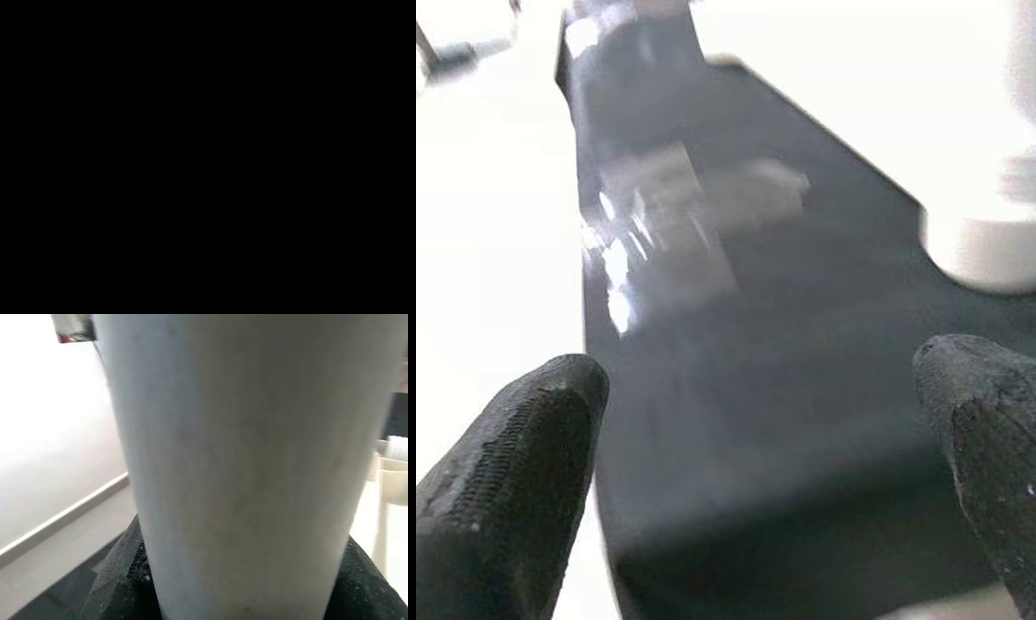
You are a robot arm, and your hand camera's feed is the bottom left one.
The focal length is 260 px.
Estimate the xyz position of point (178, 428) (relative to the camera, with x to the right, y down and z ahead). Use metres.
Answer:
(-0.004, -0.007, 0.045)

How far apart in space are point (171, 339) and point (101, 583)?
55mm

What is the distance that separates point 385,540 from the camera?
24.3 cm

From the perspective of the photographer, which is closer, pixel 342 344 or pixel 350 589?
pixel 342 344

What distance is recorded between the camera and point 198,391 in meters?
0.042

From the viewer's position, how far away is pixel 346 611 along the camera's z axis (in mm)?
61

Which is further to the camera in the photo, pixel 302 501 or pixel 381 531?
pixel 381 531

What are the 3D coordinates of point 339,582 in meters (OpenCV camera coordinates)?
(0.032, 0.028, 0.063)

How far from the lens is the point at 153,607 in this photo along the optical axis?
64 mm

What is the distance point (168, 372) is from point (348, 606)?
0.064 meters

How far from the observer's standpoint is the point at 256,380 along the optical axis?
4.0 centimetres

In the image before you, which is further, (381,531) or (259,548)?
(381,531)

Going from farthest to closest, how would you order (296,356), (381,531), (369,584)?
(381,531) → (369,584) → (296,356)

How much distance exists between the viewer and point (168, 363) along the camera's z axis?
41 mm

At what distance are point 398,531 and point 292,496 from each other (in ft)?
0.887

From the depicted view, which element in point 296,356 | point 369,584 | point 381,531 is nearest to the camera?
point 296,356

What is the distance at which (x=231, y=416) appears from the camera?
0.139ft

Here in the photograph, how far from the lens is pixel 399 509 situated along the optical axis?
0.273 meters

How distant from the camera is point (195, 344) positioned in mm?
39

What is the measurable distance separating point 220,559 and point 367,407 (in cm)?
3.9

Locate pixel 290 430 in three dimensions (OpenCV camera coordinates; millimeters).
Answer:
(14, -6, 43)

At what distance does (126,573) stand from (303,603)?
0.041m
